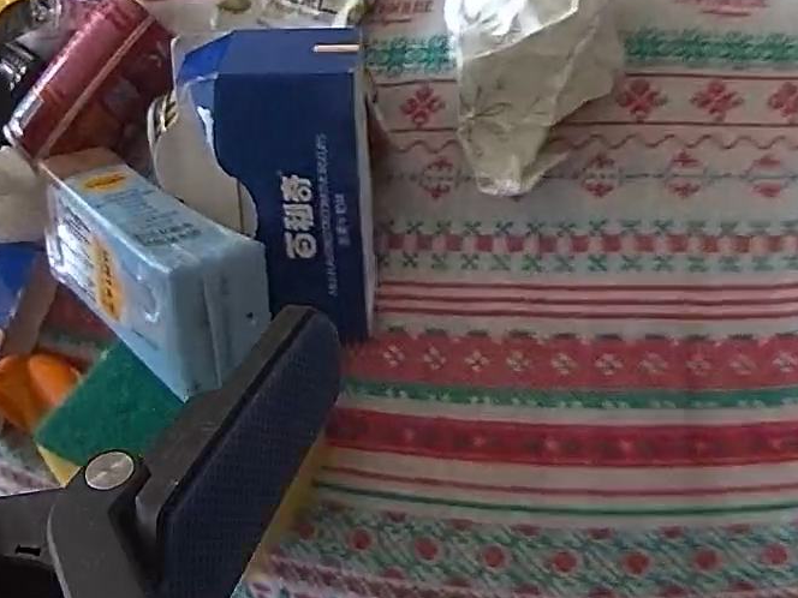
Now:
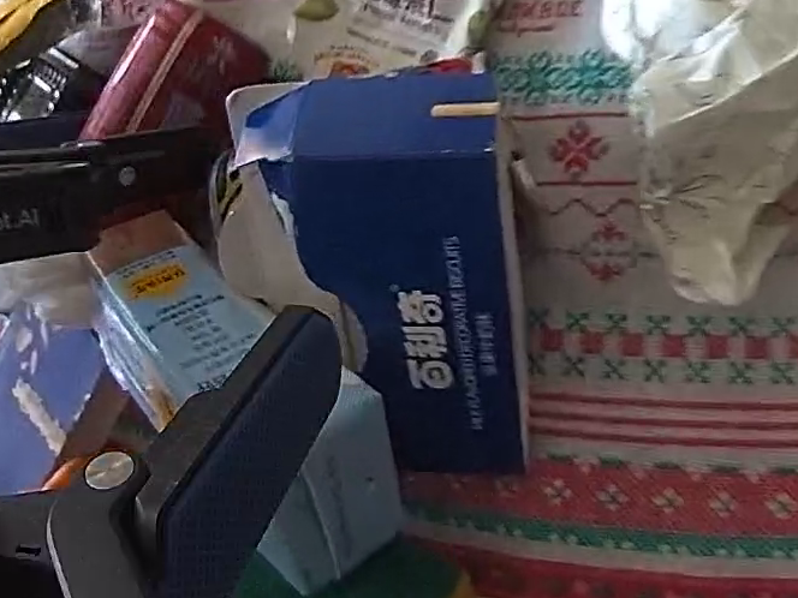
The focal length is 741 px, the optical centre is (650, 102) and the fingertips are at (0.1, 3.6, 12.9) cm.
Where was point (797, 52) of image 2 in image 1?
[567, 15]
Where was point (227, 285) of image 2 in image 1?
[159, 187]
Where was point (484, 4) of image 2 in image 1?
[360, 0]
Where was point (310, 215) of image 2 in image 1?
[225, 116]
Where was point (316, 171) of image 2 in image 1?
[232, 84]
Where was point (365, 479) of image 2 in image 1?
[247, 316]
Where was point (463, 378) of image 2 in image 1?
[323, 248]
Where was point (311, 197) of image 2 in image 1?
[227, 103]
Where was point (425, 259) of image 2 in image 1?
[302, 152]
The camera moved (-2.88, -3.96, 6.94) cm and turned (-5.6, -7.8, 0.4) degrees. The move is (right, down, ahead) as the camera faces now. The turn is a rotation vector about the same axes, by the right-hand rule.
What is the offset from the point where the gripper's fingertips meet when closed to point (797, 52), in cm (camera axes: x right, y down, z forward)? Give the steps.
Match in image 1: (567, 15)
Lens distortion: small
With the camera's turn undone = (567, 15) rotated by (5.6, 7.8, -0.4) degrees = (667, -59)
Disparity in x = 667 − 797 = -130 px
Pixels from centre = 667 − 650 = 17 px
Depth = (focal length × move right − pixels from centre × move ahead) / disparity = (741 × (-2.88) − 17 × 6.94) / (-130) = (-2134.08 − 117.98) / (-130) = -2252.06 / (-130) = 17.3 cm
Right of the camera = (x − centre x) × depth / focal length = (797 − 650) × 17.3 / 741 = 3.4 cm
Down from the camera = (y − centre y) × depth / focal length = (52 − 102) × 17.3 / 741 = -1.2 cm
From the fingertips = (right, down, depth) − fingertips = (3.4, -1.2, 17.3) − (0.1, 3.6, 12.9) = (3.3, -4.8, 4.4) cm
Between the fingers? no
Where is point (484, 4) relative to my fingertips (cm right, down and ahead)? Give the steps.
Match in image 1: (360, 0)
Lens distortion: too large to triangulate
Estimated depth ≈ 22.9 cm
Right of the camera = (x − centre x) × depth / focal length = (484 − 650) × 22.9 / 741 = -5.1 cm
Down from the camera = (y − centre y) × depth / focal length = (4 − 102) × 22.9 / 741 = -3.0 cm
From the fingertips = (right, down, depth) − fingertips = (-5.1, -3.0, 22.9) − (0.1, 3.6, 12.9) = (-5.2, -6.6, 10.0) cm
Between the fingers? no
